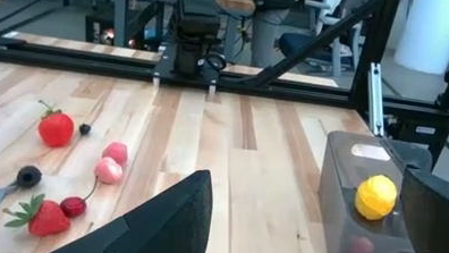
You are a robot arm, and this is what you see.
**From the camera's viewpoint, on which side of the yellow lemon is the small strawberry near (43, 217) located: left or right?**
left

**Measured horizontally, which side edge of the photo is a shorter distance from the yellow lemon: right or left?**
right

